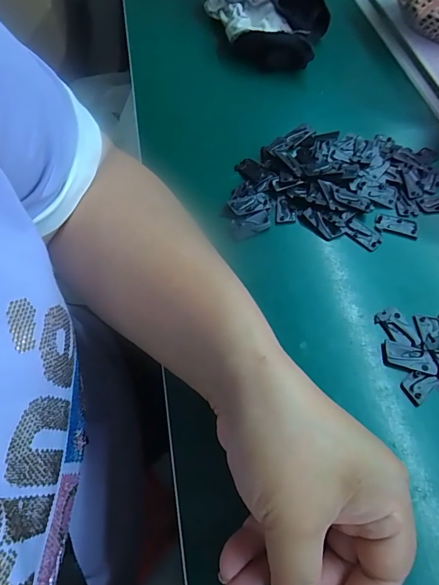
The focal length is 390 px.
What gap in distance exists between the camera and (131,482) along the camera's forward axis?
0.38 metres

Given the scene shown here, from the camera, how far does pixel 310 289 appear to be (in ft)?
1.62

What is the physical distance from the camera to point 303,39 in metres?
0.41

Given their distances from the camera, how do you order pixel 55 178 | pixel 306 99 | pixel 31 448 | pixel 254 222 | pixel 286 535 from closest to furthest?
pixel 286 535, pixel 31 448, pixel 55 178, pixel 254 222, pixel 306 99

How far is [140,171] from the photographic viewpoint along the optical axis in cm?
28.1

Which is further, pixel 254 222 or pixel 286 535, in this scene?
pixel 254 222

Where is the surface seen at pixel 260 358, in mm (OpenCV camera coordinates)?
(19, 31, 188)

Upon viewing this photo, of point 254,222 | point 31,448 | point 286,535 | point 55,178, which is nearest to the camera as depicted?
point 286,535

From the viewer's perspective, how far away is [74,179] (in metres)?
0.24

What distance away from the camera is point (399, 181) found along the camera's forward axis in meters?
0.34

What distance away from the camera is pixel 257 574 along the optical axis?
0.19 m

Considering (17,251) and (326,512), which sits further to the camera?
(17,251)

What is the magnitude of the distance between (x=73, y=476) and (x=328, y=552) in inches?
5.69

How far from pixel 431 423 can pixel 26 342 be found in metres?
0.45

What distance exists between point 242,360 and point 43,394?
9.8 centimetres

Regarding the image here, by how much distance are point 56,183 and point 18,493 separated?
0.536 ft

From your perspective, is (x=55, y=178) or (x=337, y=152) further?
(x=337, y=152)

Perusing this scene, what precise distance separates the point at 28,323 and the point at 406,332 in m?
0.24

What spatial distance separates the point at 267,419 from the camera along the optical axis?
0.565 ft

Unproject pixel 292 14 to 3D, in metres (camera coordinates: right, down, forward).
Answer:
(0.080, -0.304, 0.431)

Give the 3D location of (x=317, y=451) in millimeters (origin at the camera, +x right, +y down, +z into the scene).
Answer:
(42, 68, 168)

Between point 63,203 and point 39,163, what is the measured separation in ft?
0.10

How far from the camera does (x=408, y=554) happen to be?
0.17 meters
